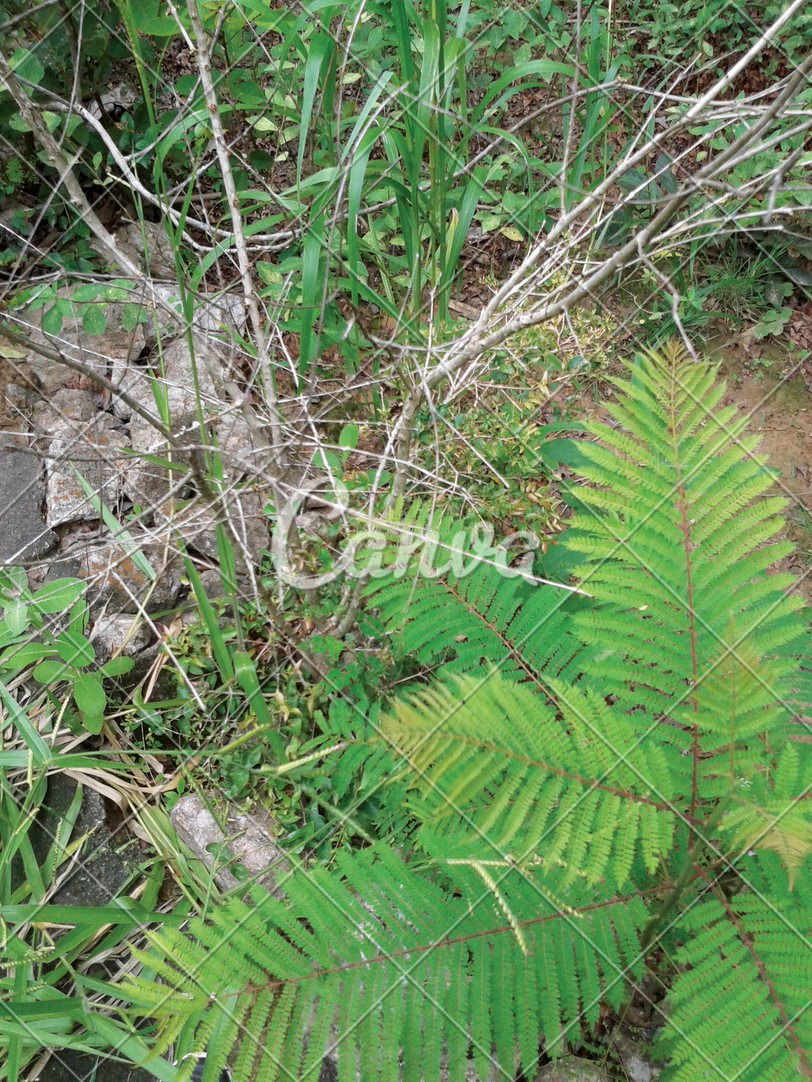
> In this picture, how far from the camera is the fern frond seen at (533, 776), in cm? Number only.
72
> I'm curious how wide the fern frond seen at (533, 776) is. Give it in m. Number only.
0.15
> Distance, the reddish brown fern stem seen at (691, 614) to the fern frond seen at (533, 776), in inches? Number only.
8
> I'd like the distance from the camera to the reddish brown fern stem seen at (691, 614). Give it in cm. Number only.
81
